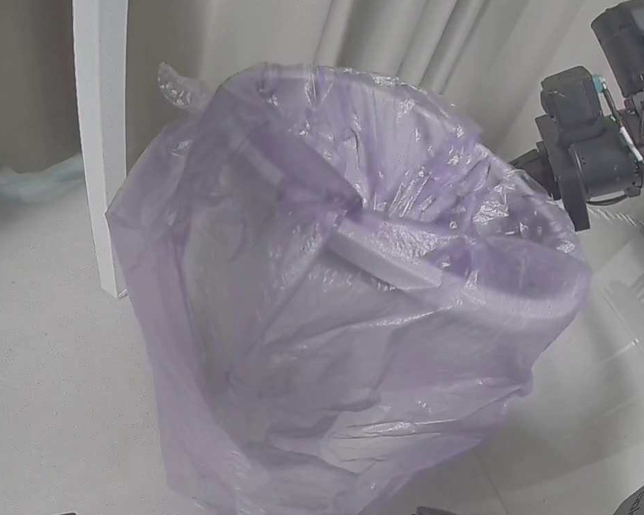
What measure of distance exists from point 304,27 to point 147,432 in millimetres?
456

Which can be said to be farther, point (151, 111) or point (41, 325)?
point (151, 111)

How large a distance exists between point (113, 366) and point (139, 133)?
0.278 metres

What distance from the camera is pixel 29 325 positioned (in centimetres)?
27.3

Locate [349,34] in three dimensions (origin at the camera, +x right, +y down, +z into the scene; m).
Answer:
(0.048, -0.304, 0.470)

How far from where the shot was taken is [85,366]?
267 mm

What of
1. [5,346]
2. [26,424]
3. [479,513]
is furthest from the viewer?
[479,513]

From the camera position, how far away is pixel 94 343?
287 millimetres

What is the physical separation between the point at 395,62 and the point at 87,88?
1.280ft

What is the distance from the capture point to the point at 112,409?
250 millimetres

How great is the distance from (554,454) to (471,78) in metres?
0.620

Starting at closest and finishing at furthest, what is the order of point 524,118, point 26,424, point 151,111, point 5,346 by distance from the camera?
point 26,424 < point 5,346 < point 151,111 < point 524,118

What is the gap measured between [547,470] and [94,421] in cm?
55.0

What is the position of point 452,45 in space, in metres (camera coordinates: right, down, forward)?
(0.187, -0.295, 0.474)

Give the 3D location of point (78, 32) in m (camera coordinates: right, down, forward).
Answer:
(-0.140, -0.153, 0.180)

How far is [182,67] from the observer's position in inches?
16.06

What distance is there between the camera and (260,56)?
0.414 meters

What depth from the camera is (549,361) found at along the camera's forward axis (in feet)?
1.886

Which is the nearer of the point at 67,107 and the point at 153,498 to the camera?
the point at 153,498

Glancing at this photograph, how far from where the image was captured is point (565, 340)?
2.124 feet

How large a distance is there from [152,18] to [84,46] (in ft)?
0.595

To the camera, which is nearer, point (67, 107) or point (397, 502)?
point (397, 502)

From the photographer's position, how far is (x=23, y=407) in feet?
0.711
